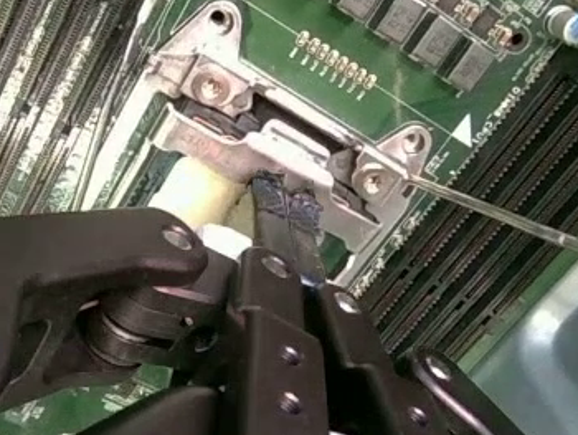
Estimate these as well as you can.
The distance between the camera and the spot at pixel (383, 133) comes out to 6.6 inches.
The spot at pixel (169, 430) is at a depth of 3.0 inches.
The distance between the camera and the spot at pixel (18, 143) comes out to 6.0 inches.
The spot at pixel (25, 399) sits 3.6 inches from the camera.
Relative to the camera, the spot at pixel (23, 412) sits at a depth of 7.5 inches.
The spot at pixel (357, 295) lies at a distance from the spot at pixel (25, 399) of about 4.3 inches.
